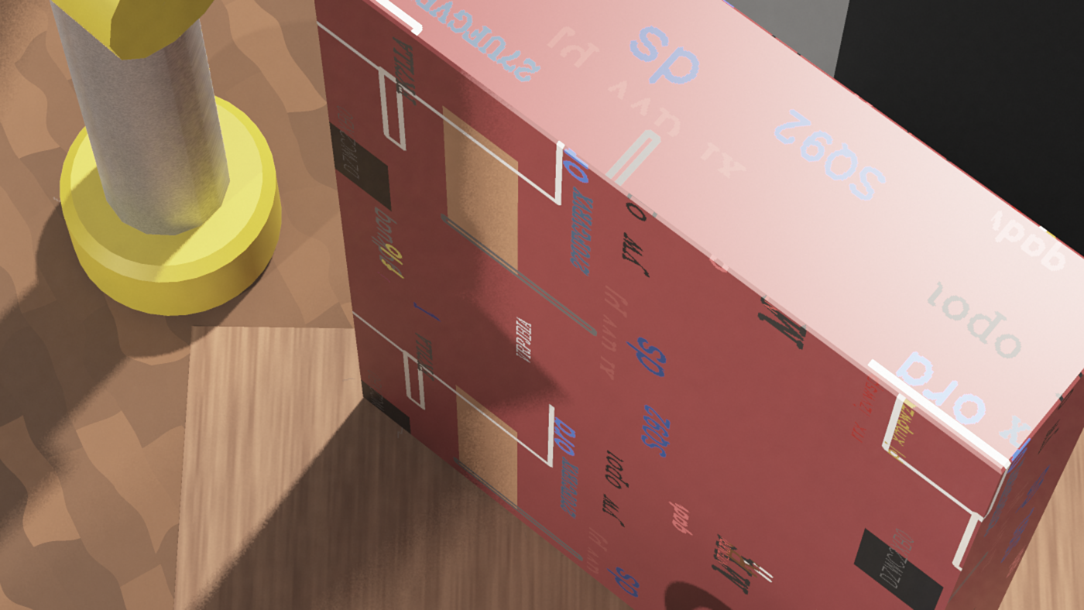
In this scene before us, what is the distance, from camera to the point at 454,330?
0.88 m

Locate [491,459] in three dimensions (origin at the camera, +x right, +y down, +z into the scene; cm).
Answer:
(-1.6, 4.8, 95.2)

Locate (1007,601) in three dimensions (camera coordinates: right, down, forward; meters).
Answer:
(0.148, 0.094, 0.972)

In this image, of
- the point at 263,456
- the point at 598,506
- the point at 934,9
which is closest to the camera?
the point at 598,506

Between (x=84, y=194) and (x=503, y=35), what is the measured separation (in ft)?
0.97

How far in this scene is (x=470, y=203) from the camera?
0.79m

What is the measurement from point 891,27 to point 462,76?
965 mm

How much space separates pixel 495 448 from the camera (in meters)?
0.94

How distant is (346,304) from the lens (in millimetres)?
1012

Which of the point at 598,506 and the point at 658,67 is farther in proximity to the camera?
the point at 598,506

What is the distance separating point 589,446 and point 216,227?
6.83 inches

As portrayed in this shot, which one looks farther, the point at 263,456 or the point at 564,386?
the point at 263,456

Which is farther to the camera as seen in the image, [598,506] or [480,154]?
[598,506]

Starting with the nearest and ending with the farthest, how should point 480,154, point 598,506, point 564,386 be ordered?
point 480,154 < point 564,386 < point 598,506

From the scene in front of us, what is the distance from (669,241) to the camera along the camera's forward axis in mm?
716

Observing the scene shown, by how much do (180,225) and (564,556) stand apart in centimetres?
16.1

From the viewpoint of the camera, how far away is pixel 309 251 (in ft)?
3.34

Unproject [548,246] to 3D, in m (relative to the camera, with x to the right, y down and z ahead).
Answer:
(0.002, -0.015, 0.774)

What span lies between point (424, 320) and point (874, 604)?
16.4 centimetres

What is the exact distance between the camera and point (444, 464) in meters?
0.99

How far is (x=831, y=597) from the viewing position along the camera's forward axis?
2.722ft

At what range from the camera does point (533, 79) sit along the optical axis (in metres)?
0.72

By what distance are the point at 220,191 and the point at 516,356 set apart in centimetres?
16.2
